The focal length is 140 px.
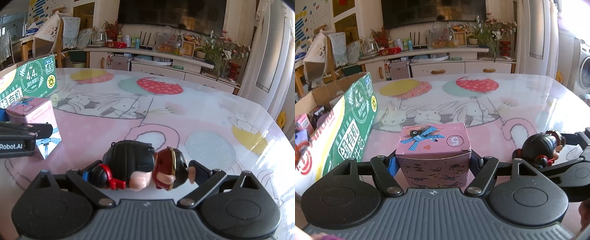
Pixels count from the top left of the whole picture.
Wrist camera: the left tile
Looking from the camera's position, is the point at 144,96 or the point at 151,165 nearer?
the point at 151,165

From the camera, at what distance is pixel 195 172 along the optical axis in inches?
4.10

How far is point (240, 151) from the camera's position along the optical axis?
199 mm

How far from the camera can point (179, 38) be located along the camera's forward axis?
1.14m

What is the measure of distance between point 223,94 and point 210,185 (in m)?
0.45

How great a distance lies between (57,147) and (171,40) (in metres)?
1.32

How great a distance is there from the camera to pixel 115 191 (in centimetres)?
13.1

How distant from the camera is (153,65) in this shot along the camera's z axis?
1.24m

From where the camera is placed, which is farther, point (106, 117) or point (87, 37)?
point (87, 37)

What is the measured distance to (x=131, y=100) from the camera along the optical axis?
0.29 metres

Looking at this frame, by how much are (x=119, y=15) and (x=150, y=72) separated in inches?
33.07

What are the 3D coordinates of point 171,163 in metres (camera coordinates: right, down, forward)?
(0.019, 0.026, 0.104)

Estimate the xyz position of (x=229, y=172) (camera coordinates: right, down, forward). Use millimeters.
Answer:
(116, 61, 161)

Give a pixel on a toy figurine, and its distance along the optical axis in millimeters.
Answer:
(145, 166), 101 millimeters

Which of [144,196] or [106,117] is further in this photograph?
[106,117]

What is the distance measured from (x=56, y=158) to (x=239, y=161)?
27.0 cm

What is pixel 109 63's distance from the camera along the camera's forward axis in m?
1.30

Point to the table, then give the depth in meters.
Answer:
[203,114], 0.283 meters

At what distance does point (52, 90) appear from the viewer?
31.6 centimetres
